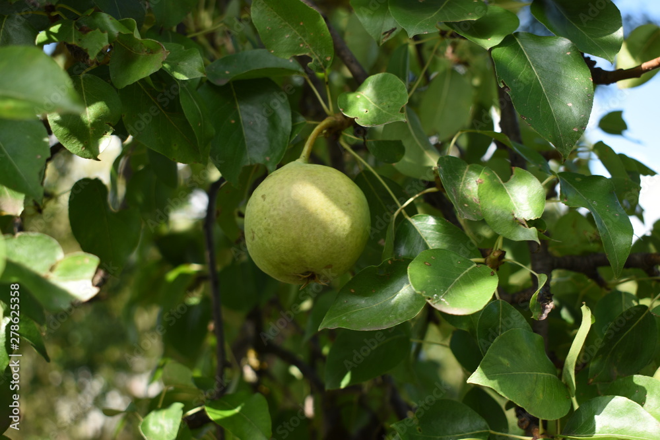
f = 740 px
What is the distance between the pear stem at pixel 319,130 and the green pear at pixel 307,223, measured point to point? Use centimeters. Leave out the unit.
6.8
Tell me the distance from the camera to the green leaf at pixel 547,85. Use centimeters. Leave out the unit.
33.8
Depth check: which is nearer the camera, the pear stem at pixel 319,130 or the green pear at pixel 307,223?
green pear
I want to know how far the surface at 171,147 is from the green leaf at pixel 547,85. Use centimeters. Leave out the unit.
17.7
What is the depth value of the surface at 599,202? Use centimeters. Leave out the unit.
34.1
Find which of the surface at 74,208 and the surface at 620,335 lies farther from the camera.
surface at 74,208
